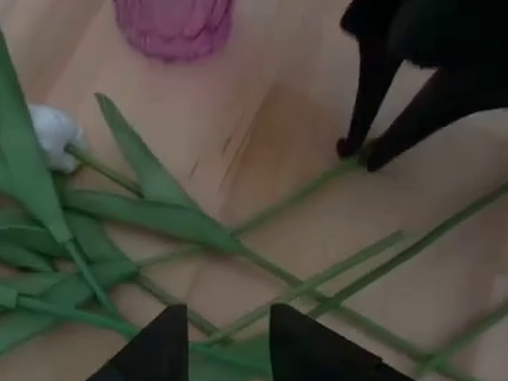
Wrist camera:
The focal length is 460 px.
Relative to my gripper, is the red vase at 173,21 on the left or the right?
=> Left!
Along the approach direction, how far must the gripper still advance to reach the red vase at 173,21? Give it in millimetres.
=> The red vase at 173,21 is 183 millimetres ahead.
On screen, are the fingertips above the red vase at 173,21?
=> No.
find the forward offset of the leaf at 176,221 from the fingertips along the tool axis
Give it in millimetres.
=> Looks like 113 millimetres.
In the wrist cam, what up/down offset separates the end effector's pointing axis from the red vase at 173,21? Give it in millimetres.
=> Moving 88 millimetres up aligns it.
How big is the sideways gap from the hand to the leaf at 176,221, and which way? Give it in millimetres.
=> Roughly 17 millimetres to the left for the leaf at 176,221.
